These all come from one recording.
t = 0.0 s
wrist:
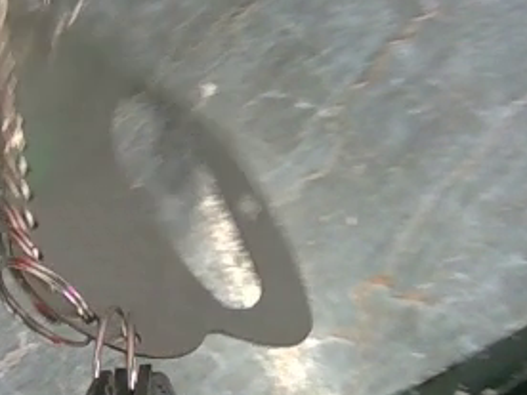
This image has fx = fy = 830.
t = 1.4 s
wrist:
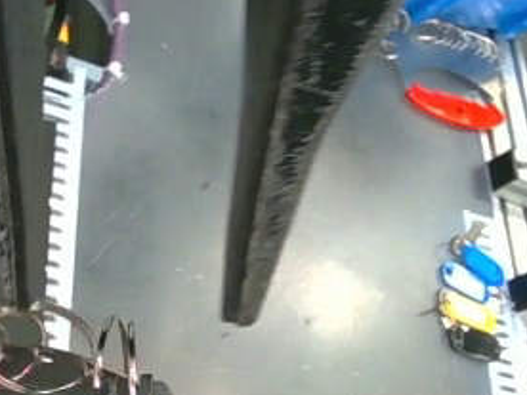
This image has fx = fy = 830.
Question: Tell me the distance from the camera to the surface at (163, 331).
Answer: 478 millimeters.

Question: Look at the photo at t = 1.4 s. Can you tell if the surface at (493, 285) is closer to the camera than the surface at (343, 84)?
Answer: No.

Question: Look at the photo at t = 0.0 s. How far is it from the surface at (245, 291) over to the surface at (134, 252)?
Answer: 40 millimeters.

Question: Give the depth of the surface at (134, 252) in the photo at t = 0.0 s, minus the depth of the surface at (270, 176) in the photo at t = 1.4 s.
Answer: 149 millimeters.

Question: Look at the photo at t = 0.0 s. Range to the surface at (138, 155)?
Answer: 270 millimeters.

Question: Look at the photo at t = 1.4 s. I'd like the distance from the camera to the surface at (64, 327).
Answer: 438 millimeters.

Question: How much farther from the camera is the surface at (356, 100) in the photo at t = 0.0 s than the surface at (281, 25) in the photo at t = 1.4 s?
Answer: 184 millimeters.

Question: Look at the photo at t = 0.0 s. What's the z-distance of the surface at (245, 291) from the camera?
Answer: 280 millimeters.

